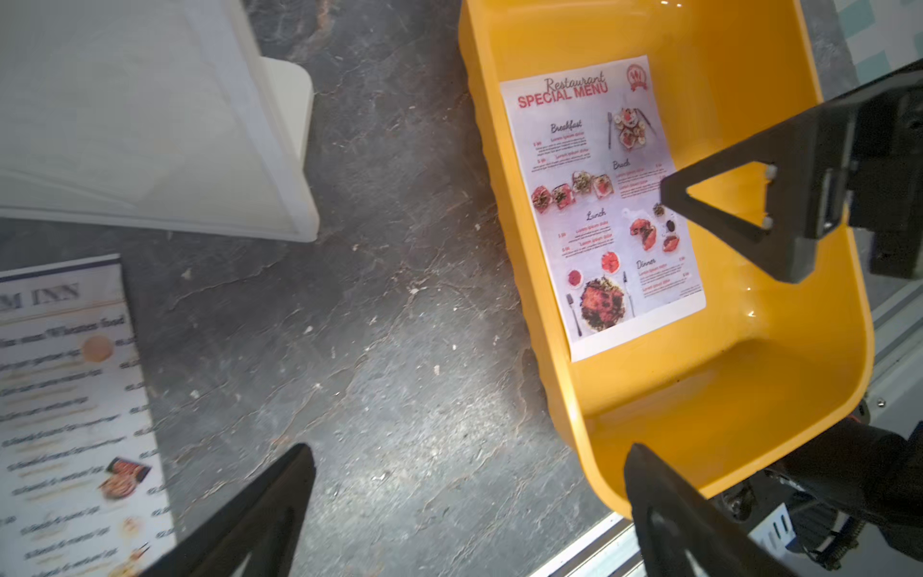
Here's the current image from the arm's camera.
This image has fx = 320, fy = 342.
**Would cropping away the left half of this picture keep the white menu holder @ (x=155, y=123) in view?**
No

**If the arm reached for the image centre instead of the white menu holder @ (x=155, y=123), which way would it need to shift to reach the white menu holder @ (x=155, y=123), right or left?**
Left

